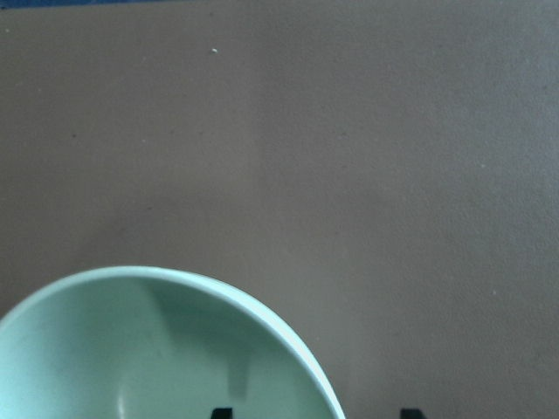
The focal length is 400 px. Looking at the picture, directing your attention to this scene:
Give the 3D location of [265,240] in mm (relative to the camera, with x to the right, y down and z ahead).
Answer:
(-6, 14, 173)

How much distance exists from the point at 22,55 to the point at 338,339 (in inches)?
7.67

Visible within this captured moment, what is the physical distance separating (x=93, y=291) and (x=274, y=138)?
9.1cm

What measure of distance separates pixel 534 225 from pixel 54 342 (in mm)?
186

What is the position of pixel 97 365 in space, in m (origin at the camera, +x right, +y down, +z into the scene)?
(-0.072, 0.062, 0.160)

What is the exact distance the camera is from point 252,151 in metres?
0.174

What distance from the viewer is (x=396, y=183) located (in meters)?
0.165

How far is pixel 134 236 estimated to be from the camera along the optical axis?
18.2cm

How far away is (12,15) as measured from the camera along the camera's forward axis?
0.191m

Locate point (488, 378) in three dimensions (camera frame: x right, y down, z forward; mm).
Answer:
(83, 68, 160)

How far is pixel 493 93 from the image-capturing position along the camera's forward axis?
0.523 feet

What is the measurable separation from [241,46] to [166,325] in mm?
120

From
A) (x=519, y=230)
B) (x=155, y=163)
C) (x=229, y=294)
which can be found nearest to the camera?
(x=229, y=294)

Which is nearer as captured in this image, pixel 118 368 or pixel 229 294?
pixel 229 294

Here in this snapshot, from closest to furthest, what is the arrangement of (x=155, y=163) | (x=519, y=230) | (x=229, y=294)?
(x=229, y=294), (x=519, y=230), (x=155, y=163)

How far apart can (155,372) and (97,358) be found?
23mm

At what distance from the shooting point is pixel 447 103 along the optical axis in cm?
16.2

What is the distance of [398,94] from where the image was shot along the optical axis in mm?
165

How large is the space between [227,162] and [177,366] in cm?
8.7

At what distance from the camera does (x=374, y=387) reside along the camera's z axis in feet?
0.546

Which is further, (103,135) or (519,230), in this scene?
(103,135)

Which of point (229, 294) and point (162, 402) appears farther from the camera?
point (162, 402)

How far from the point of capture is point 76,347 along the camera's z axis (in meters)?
0.151
